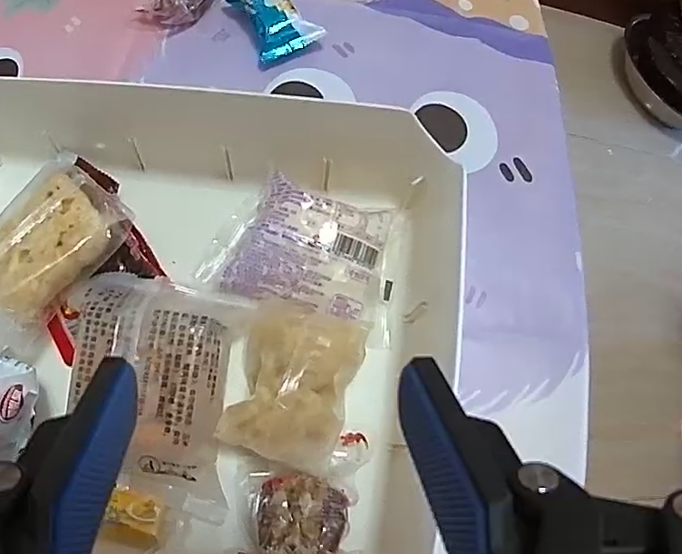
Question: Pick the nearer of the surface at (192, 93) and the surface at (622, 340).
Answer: surface at (192, 93)

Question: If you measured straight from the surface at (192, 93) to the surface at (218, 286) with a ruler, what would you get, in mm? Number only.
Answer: 113

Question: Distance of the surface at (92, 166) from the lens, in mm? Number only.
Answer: 319

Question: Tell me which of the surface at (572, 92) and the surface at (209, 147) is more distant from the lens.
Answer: surface at (572, 92)

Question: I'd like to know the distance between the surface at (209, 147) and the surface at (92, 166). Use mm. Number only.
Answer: 80

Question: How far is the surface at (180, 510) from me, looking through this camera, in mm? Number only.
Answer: 279

